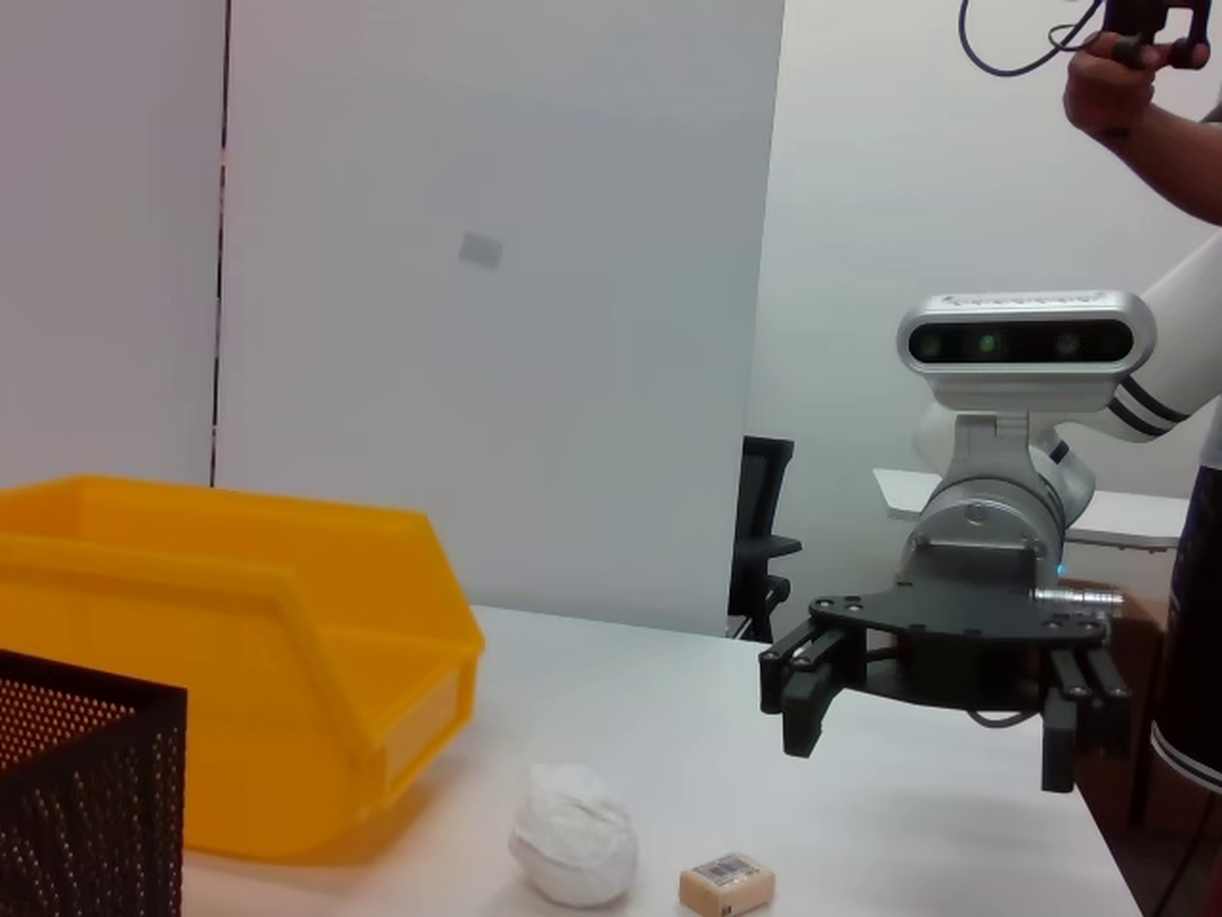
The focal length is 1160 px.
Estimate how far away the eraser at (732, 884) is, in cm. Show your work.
Actual span ≈ 3.7 cm
Edges: (680, 884), (774, 884)
Apparent span = 774 - 680 = 94 px
Distance from the camera = focal length × actual span / apparent span = 1160 × 3.7 / 94 = 45.7 cm
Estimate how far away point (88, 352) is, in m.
0.73
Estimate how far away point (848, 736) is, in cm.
65.0
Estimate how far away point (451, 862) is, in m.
0.47
